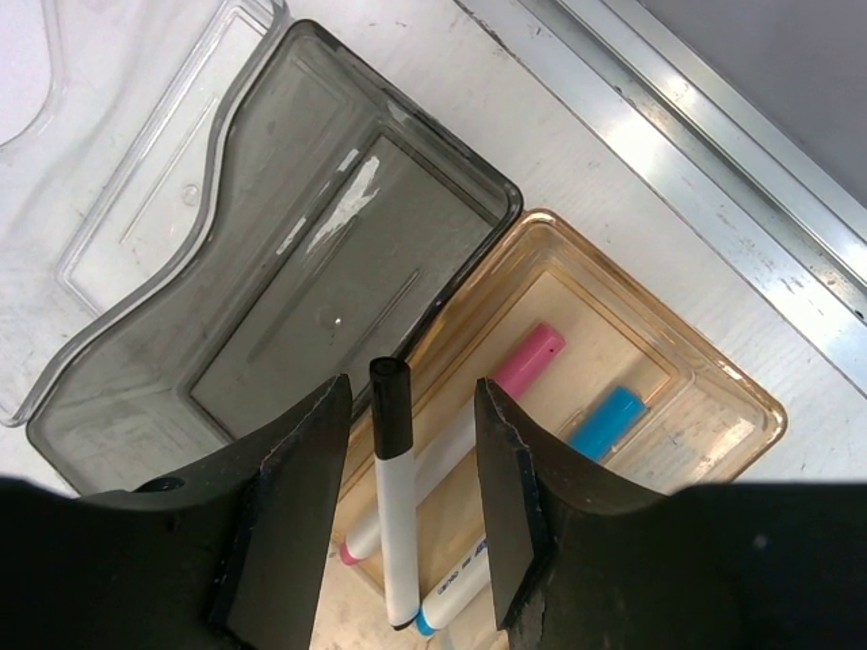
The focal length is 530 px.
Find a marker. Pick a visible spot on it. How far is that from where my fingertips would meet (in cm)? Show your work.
Where the fingertips would meet: pixel (411, 392), depth ≈ 14.9 cm
Marker: pixel (389, 373), depth ≈ 14.9 cm
Forward = object depth - fingertip depth = 14.9 - 14.9 = 0.0 cm
Right of the fingertips ≈ -0.6 cm
Down from the fingertips ≈ -0.5 cm
Total distance = √(forward² + right² + down²) = √(0.0² + (-0.6)² + (-0.5)²) = 0.8 cm
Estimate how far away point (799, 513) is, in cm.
3.3
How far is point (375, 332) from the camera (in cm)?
21.0
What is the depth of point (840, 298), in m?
0.190
